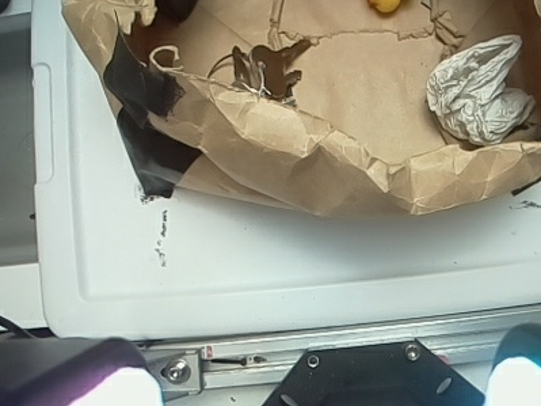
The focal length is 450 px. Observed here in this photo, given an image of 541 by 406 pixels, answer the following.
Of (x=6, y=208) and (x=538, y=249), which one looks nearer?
(x=538, y=249)

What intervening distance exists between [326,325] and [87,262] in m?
0.165

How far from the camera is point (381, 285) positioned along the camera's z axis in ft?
0.936

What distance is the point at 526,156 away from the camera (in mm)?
170

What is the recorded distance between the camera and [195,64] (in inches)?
12.12

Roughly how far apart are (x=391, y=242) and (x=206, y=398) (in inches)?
6.24

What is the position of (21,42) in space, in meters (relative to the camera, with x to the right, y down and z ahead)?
(-0.192, -0.123, 0.347)

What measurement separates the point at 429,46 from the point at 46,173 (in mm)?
276

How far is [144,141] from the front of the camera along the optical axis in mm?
237

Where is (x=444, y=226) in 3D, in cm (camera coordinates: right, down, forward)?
(11.3, 1.5, 28.4)

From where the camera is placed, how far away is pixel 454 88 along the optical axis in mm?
257

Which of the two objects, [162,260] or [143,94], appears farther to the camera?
[162,260]

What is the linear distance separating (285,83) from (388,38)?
7.7 cm

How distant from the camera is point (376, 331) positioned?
284 mm

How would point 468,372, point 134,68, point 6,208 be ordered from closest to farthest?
1. point 134,68
2. point 468,372
3. point 6,208

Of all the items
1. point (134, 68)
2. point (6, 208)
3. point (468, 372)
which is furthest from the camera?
point (6, 208)

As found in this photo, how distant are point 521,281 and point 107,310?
274 millimetres

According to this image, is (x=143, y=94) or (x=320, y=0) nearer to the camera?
(x=143, y=94)

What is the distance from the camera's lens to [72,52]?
32.3 cm

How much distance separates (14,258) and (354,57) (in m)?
0.286

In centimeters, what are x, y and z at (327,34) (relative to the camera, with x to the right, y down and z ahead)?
(3.8, -11.4, 30.1)

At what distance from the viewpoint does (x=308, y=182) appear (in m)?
0.189

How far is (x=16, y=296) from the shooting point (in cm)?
32.4
